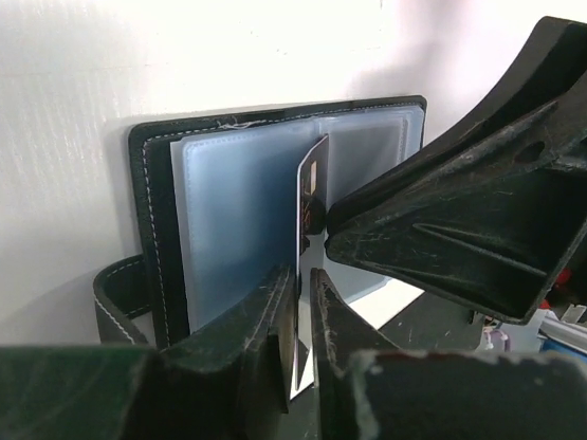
What's the z-distance of the spot at pixel (60,263) from the camera?
Answer: about 11.8 cm
Between the spot at pixel (151,148) and the spot at pixel (436,259), which is nearer the lens?
Answer: the spot at pixel (151,148)
what is distance between the spot at pixel (151,148) and the spot at pixel (40,220)
Answer: about 3.5 cm
How far does the camera sit from the spot at pixel (556,88)?
Answer: about 14.6 cm
Compare the depth of the spot at pixel (5,71) and the spot at pixel (326,68); which is closer to the camera?
Answer: the spot at pixel (5,71)
Find the distance between the spot at pixel (5,71) and the spot at pixel (60,263).
Answer: about 5.0 cm
Give me the direct distance from the spot at pixel (326,68) to the spot at pixel (436,259).
Answer: about 8.8 cm
